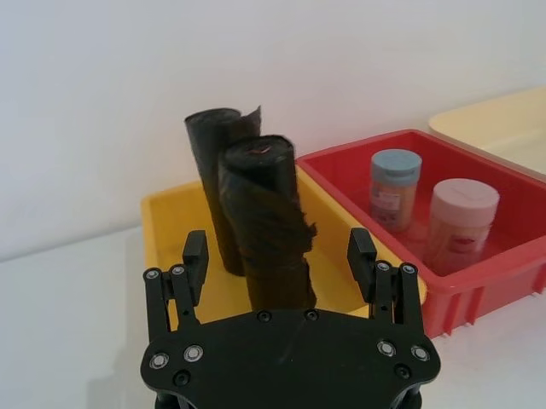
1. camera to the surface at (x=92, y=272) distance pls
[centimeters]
37.6 cm
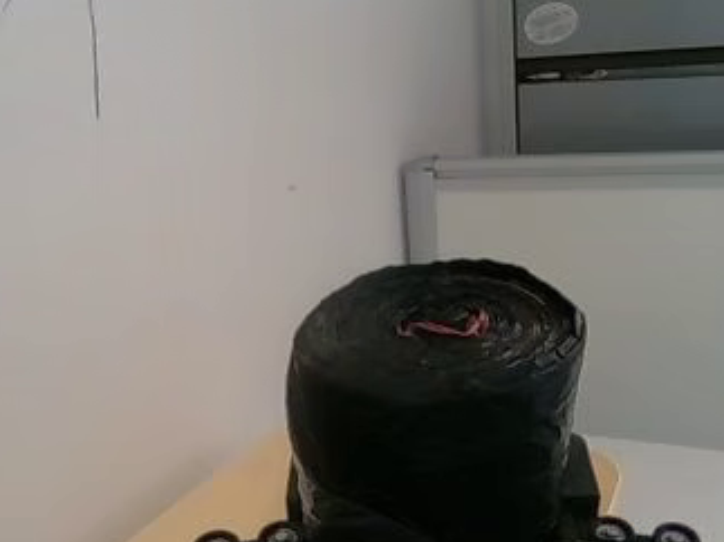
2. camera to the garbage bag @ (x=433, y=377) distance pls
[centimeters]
14.2 cm
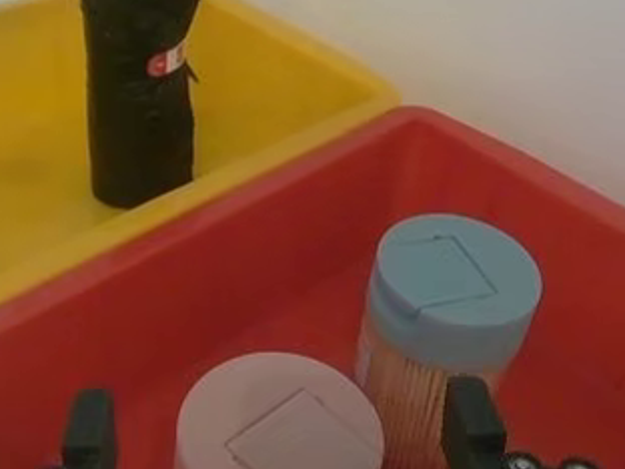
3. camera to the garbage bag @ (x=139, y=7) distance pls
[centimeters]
29.9 cm
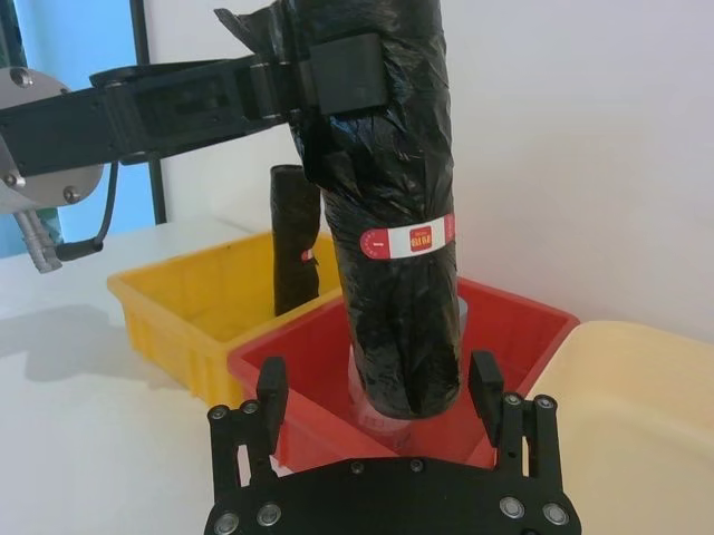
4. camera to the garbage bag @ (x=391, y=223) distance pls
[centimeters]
14.0 cm
